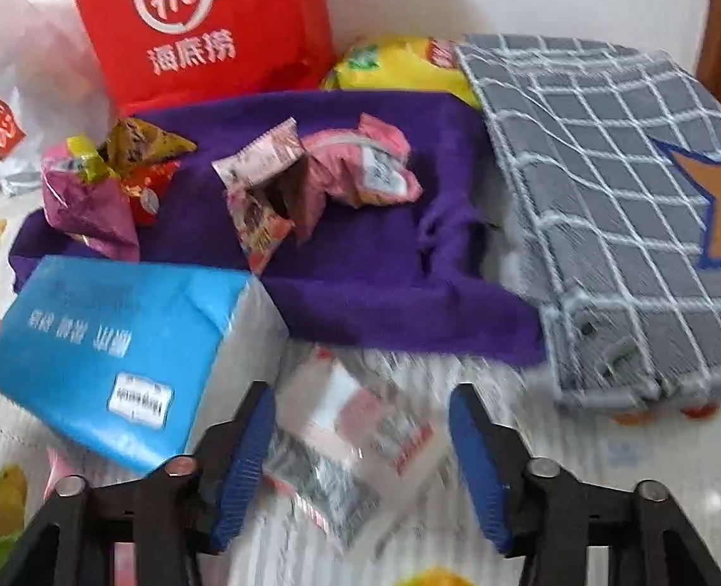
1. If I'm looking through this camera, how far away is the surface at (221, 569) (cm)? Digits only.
12.8
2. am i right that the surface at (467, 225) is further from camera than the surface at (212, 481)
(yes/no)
Yes.
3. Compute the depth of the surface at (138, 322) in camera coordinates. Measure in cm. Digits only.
13.5
